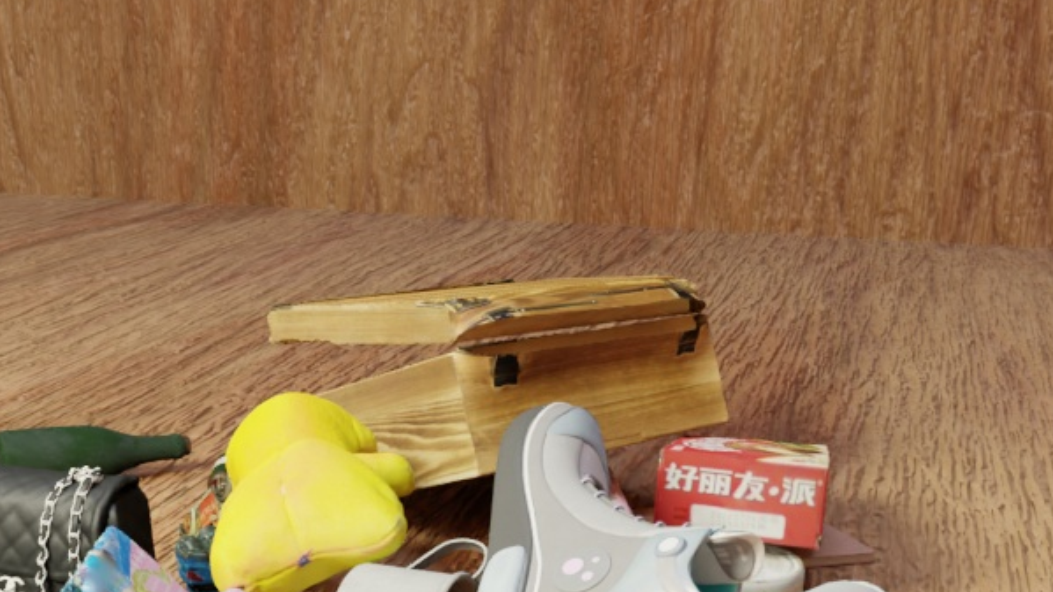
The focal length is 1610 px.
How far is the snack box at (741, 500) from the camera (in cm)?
119.1
